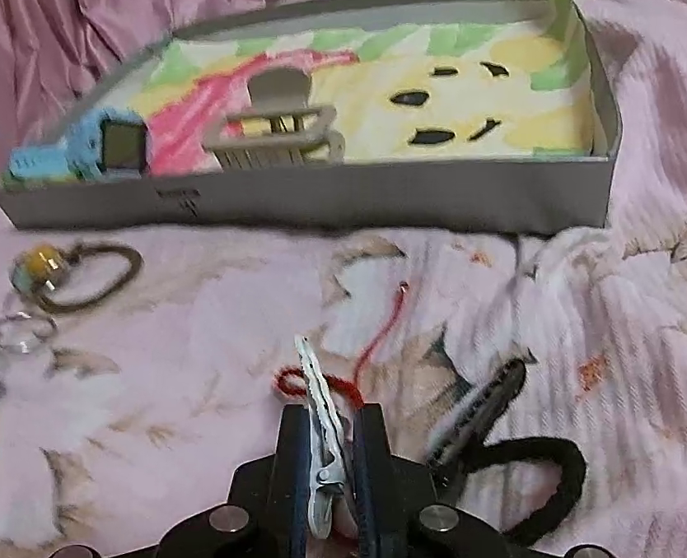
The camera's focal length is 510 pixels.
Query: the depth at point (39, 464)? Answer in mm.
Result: 134 millimetres
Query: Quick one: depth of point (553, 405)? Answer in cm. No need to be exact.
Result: 13 centimetres
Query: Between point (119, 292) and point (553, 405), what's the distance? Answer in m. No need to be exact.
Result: 0.17 metres
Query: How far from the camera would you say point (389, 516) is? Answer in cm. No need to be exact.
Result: 7 centimetres
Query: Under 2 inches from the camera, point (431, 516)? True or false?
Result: False
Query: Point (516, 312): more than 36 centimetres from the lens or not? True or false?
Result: False
